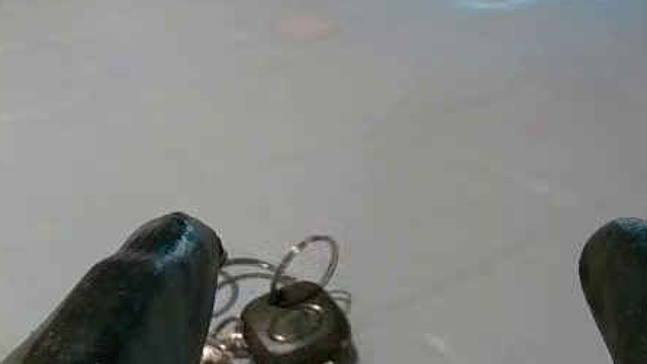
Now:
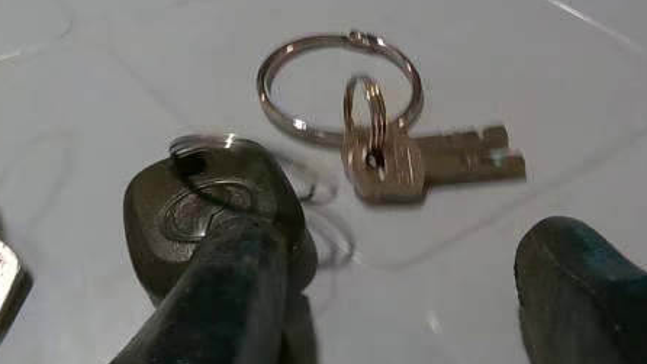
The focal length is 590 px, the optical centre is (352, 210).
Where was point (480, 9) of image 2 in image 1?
[460, 171]
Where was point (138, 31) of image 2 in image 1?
[264, 180]
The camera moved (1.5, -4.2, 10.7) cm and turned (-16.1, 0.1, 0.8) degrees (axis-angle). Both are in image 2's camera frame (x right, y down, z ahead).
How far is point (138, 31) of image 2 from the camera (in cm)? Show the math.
Match in image 1: (264, 180)
Lens distortion: small
Corrected for the turn = (264, 180) rotated by (16.1, -0.1, -0.8) degrees = (256, 8)
Shift in x = 256 - 138 = 118 px
Pixels from centre = 256 - 352 = -96 px
Depth = (focal length * move right - pixels from centre * move ahead) / shift = (590 * 1.5 - (-96) * 10.7) / 118 = (885 - (-1027.2)) / 118 = 1912.2 / 118 = 16.2 cm
